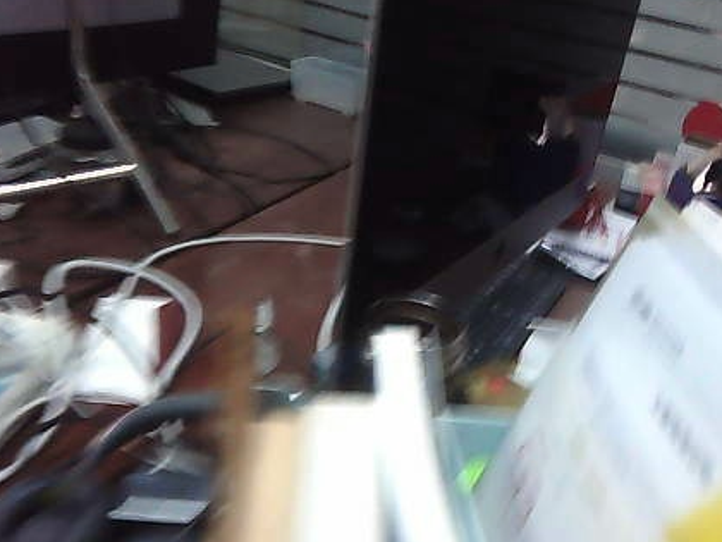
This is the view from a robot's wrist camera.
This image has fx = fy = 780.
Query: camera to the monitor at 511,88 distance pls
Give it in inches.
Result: 26.6 inches
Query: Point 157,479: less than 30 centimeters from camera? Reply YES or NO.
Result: NO
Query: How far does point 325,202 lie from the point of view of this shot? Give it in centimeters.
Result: 118.2 centimeters
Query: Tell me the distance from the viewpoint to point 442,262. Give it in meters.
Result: 0.684 meters
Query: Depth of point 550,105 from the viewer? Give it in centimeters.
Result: 79.6 centimeters
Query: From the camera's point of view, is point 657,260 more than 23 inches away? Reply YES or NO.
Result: NO
